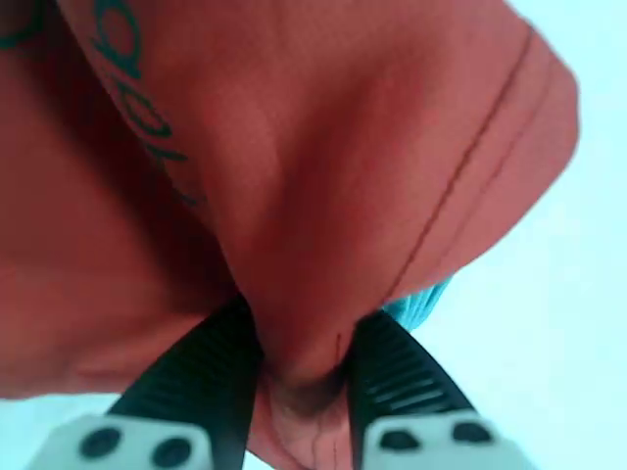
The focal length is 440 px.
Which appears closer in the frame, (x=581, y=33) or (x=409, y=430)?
(x=409, y=430)

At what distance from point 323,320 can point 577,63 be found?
172 mm

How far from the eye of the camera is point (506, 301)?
0.21 meters

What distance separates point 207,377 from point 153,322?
53 mm

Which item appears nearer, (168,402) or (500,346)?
(168,402)

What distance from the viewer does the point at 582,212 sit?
20.9cm

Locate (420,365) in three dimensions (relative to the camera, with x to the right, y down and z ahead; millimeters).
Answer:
(21, 28, 96)

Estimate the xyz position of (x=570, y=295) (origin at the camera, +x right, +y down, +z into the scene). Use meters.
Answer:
(0.121, 0.029, 0.217)

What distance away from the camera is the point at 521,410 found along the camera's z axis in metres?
0.22

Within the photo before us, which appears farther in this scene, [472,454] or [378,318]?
[378,318]

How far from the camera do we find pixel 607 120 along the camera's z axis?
0.20 metres

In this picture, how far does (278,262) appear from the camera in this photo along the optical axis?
10.2 centimetres

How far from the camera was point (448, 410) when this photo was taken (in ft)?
0.27

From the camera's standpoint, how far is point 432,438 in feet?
0.24

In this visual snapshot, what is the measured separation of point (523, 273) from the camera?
8.16 inches

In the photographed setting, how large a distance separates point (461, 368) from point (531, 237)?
0.07 metres

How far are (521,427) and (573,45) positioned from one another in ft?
0.60

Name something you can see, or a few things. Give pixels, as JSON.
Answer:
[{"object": "red shirt", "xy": [323, 176]}]
